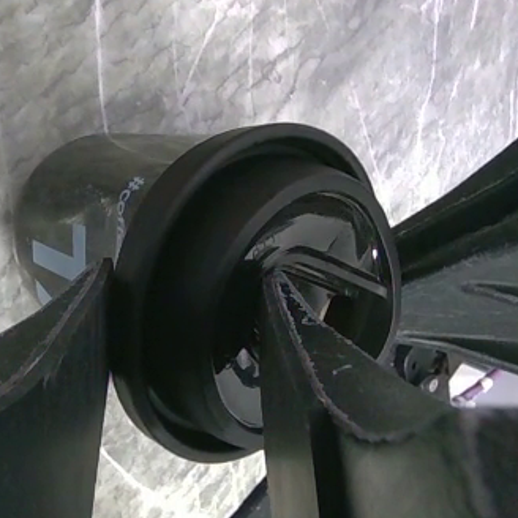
- To grab the black lid near (183, 221) from the side while staying clear of the short dark cup near (68, 209), approach from its left or right side, camera's view?
A: right B: left
- A
- Dragging the mouse pointer from the black lid near (183, 221) to the short dark cup near (68, 209) in this image, which way would it move, left or right?
A: right B: left
- B
